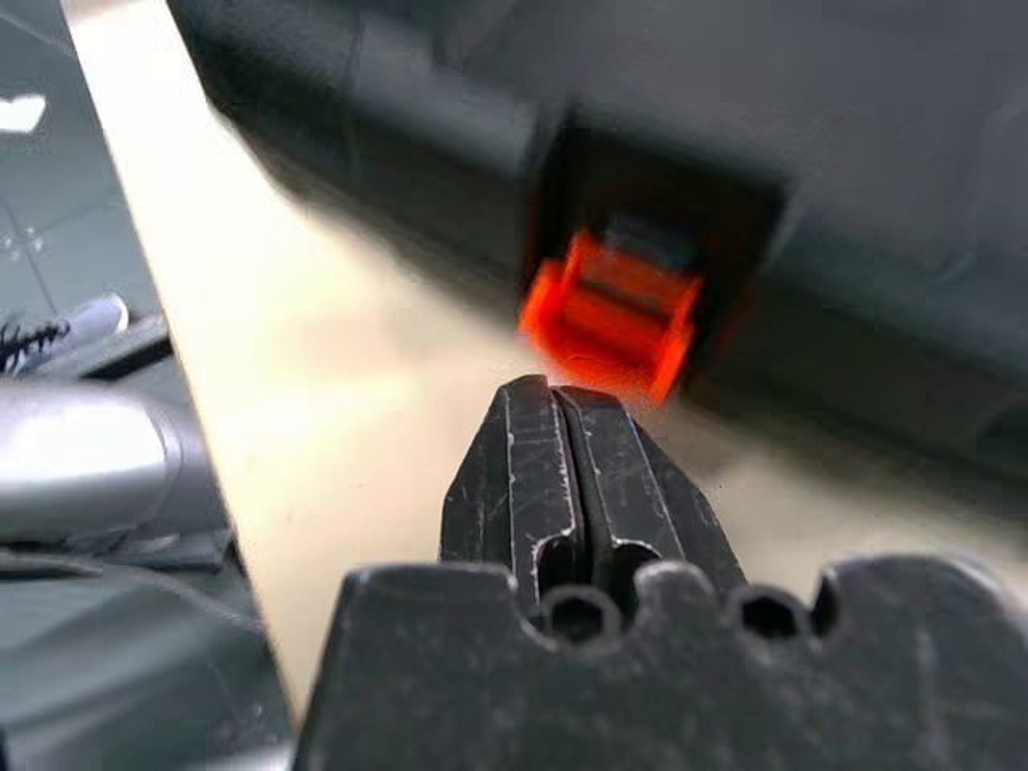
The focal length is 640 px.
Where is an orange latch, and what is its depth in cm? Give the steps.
Pixel: (607, 314)
Edge pixels: (533, 287), (688, 349)
Size in pixels = sqrt((688 - 533)^2 + (349 - 287)^2) = 167 px
Actual size ≈ 2.8 cm
Depth = focal length * actual size / size in pixels = 640 * 2.8 / 167 = 10.7 cm
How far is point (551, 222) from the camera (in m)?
0.110
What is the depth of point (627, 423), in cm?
8.0
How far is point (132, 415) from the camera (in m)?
0.361
